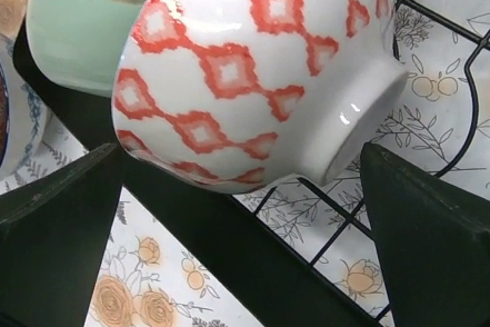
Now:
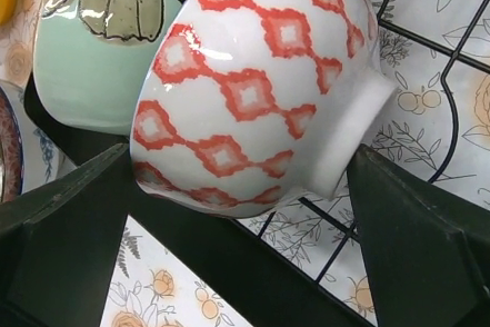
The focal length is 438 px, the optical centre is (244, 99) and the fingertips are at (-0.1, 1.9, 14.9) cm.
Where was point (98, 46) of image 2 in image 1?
[100, 1]
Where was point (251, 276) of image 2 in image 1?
[245, 254]
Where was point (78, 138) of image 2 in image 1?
[67, 98]
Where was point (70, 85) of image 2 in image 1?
[65, 41]
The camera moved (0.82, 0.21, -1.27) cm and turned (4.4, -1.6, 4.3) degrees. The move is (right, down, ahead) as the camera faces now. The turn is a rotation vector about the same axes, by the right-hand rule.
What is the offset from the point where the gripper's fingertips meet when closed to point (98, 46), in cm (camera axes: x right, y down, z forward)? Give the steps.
In image 1: (100, 1)
Lens distortion: small
Without the rotation = (100, 1) rotated by (-4.4, 1.6, -4.3) degrees = (110, 47)
Disparity in x = 110 - 98 = 12 px
Pixels from centre = 110 - 244 = -134 px
Depth = (focal length · move right - pixels from centre · move ahead) / disparity = (438 · 0.82 - (-134) · (-1.27)) / 12 = (359.16 - 170.18) / 12 = 188.98 / 12 = 15.7 cm
Right of the camera = (x - centre x) · depth / focal length = (98 - 244) · 15.7 / 438 = -5.2 cm
Down from the camera = (y - centre y) · depth / focal length = (46 - 99) · 15.7 / 438 = -1.9 cm
From the fingertips = (right, down, depth) - fingertips = (-5.2, -1.9, 15.7) - (-0.1, 1.9, 14.9) = (-5.1, -3.8, 0.8) cm
Between the fingers? no
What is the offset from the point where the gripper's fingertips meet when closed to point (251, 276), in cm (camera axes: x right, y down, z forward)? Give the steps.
In image 1: (245, 254)
Lens distortion: small
Without the rotation = (245, 254) rotated by (-4.4, 1.6, -4.3) degrees = (271, 292)
Disparity in x = 271 - 251 = 20 px
Pixels from centre = 271 - 244 = 27 px
Depth = (focal length · move right - pixels from centre · move ahead) / disparity = (438 · 0.82 - 27 · (-1.27)) / 20 = (359.16 - (-34.29)) / 20 = 393.45 / 20 = 19.7 cm
Right of the camera = (x - centre x) · depth / focal length = (251 - 244) · 19.7 / 438 = 0.3 cm
Down from the camera = (y - centre y) · depth / focal length = (276 - 99) · 19.7 / 438 = 8.0 cm
From the fingertips = (right, down, depth) - fingertips = (0.3, 8.0, 19.7) - (-0.1, 1.9, 14.9) = (0.4, 6.1, 4.8) cm
Between the fingers? no
